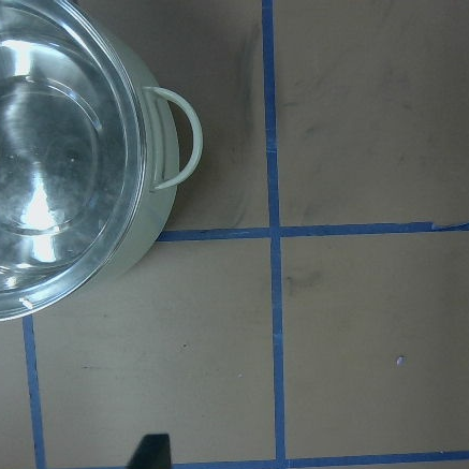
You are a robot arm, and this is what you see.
How far forward along the tool axis does the lid sit relative to the gripper's fingertips? Tell me briefly. Answer: Still 241 mm.
I'm trying to aim at the lid — tell me the sideways and up/down shift. Tell me briefly. Answer: Just 202 mm to the left and 141 mm up.
